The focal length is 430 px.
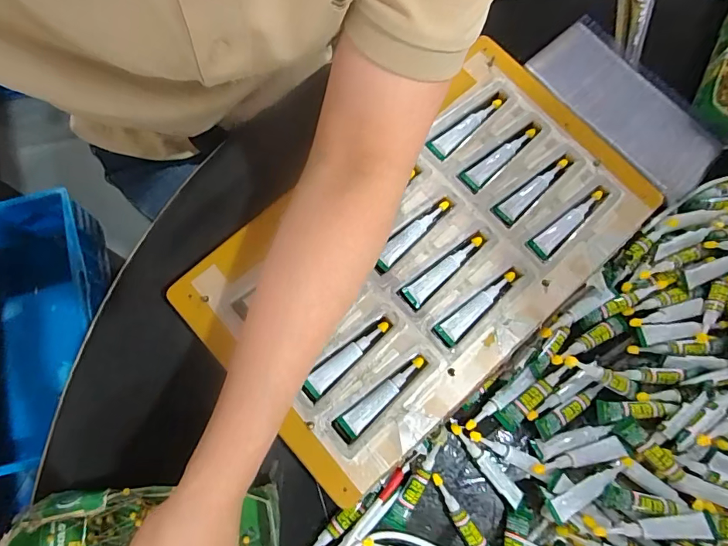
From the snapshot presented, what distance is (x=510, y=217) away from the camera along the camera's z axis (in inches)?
15.60

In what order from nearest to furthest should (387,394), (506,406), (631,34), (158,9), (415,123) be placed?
(158,9)
(415,123)
(387,394)
(506,406)
(631,34)

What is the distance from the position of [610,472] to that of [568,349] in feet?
0.333

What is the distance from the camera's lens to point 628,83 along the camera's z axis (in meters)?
0.452

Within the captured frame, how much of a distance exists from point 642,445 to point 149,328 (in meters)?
0.439

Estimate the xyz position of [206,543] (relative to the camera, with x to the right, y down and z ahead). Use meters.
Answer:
(-0.083, 0.142, 0.219)

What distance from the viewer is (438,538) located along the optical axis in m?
0.371

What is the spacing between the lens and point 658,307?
1.380ft

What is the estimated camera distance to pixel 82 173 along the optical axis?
68.4cm

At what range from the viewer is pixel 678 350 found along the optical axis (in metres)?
0.415

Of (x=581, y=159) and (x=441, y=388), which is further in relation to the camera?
(x=581, y=159)

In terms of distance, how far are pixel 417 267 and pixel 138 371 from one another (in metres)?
0.268

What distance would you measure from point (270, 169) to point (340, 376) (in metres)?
0.205

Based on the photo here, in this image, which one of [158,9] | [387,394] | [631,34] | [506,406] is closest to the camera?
[158,9]

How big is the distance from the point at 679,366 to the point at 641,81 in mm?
272

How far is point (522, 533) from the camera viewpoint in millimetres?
368

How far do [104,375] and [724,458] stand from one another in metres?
0.534

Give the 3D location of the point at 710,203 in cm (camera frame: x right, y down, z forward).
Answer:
(32.6, -6.7, 44.8)

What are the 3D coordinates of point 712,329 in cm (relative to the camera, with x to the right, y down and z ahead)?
(30.8, 5.1, 42.1)

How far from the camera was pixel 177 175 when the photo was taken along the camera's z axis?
478 mm

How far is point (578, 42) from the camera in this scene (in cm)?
45.4

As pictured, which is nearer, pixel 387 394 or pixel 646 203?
pixel 387 394

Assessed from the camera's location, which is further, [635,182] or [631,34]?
[631,34]
